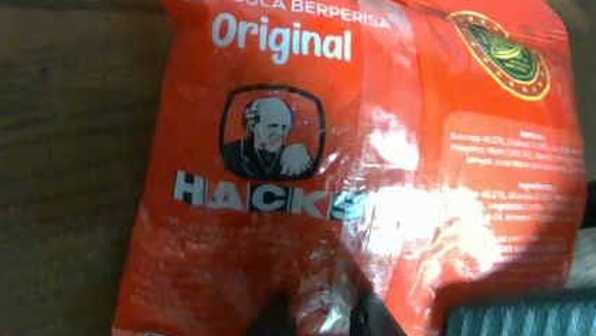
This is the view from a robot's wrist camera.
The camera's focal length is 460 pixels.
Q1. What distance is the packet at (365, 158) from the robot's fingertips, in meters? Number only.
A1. 0.036

